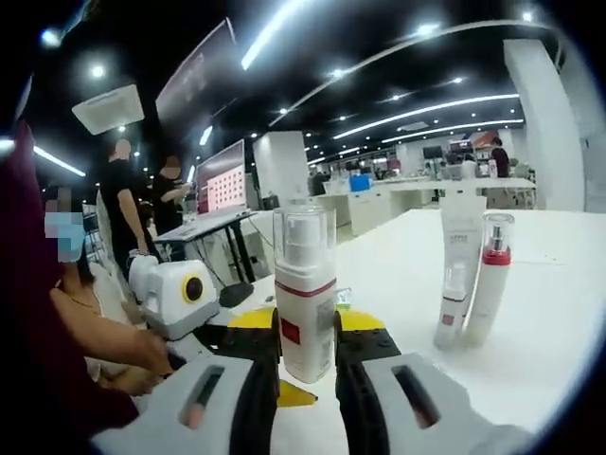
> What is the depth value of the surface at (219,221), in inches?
Approx. 21.8 in
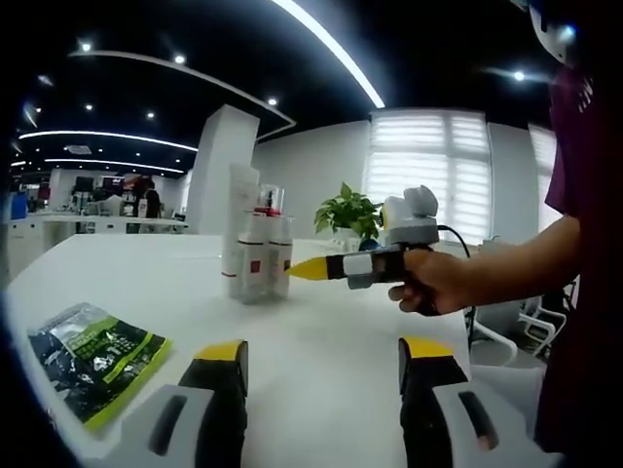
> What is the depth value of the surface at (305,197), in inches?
Approx. 119.7 in
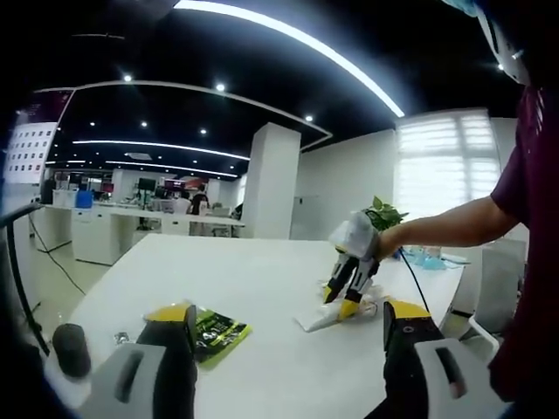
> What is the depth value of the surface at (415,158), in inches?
Approx. 82.8 in
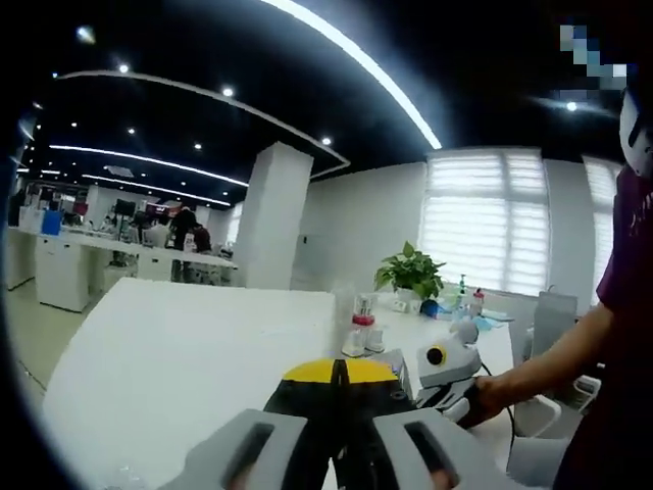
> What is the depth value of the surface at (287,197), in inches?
Approx. 113.6 in
